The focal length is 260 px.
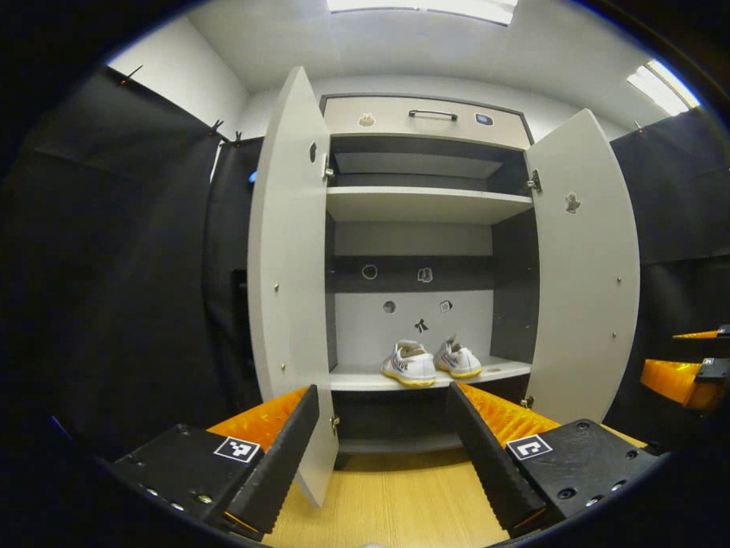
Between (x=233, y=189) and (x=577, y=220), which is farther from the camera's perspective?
(x=233, y=189)

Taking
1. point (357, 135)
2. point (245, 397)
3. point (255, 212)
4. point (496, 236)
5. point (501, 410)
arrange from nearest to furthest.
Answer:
point (501, 410)
point (255, 212)
point (357, 135)
point (496, 236)
point (245, 397)

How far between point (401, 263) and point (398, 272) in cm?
3.2

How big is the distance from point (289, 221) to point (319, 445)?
15.37 inches

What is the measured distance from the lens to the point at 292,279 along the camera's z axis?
302 mm

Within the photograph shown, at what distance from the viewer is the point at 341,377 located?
21.65 inches

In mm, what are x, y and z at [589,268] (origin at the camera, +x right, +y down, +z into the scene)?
(395, -12, 322)

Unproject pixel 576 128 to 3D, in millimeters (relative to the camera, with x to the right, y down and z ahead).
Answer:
(406, -334, 286)

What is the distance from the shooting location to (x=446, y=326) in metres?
0.762

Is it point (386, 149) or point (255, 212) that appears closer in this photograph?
point (255, 212)

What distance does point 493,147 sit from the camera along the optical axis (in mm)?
522

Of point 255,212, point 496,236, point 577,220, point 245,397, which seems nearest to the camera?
point 255,212

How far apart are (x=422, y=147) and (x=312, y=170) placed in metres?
0.348

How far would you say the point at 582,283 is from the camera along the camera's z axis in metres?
0.342

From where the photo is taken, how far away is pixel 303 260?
353 millimetres

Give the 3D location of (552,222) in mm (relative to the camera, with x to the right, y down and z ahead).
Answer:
(402, -130, 432)

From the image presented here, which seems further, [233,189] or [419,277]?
[233,189]

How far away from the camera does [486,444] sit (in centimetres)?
7.4

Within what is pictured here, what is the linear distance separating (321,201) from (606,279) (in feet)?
1.756

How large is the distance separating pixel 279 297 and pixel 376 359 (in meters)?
0.584

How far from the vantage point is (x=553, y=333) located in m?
0.416

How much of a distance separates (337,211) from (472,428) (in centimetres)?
63.3

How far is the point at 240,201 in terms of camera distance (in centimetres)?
104.6
